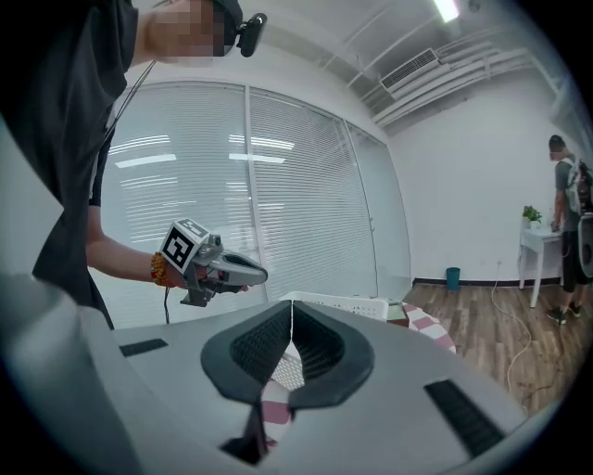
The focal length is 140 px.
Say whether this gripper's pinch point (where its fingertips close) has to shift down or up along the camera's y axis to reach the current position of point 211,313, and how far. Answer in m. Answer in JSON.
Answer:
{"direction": "down", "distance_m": 0.361}

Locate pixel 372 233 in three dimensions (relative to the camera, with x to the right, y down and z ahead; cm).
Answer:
(77.4, 0.6, 128.7)

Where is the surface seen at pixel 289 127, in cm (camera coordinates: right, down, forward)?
(-3.5, -83.2, 95.8)

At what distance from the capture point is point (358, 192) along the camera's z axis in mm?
1247

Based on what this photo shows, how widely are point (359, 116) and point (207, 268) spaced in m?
2.360

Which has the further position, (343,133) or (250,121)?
(343,133)

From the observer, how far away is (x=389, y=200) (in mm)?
1576

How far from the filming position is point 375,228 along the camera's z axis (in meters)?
1.330

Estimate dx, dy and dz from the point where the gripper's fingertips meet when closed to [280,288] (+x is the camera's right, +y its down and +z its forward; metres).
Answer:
(-0.074, 0.274, 0.686)

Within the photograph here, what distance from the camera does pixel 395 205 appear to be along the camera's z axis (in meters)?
1.647

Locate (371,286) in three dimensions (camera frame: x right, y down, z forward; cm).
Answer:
(75.2, 52.2, 121.9)

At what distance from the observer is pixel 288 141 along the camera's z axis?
936mm

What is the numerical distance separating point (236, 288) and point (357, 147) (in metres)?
1.744

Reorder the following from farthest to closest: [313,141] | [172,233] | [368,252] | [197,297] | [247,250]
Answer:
1. [368,252]
2. [313,141]
3. [247,250]
4. [197,297]
5. [172,233]

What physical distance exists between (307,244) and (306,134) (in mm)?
911

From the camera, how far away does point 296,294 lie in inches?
21.16

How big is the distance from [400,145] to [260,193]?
2.516 metres

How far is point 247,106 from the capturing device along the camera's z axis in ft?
2.573

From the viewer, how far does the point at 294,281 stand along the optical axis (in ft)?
2.758

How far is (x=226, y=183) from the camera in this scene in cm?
71.1

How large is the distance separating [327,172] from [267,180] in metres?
0.538

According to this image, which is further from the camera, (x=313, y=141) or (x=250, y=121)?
(x=313, y=141)

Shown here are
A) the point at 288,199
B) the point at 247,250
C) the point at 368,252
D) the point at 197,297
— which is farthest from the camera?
the point at 368,252

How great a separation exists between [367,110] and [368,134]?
701 millimetres

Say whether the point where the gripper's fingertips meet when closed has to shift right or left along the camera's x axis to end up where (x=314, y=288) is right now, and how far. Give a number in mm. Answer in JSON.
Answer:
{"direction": "right", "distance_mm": 145}

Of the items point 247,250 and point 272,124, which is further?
point 272,124

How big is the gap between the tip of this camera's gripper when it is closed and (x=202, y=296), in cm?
22.8
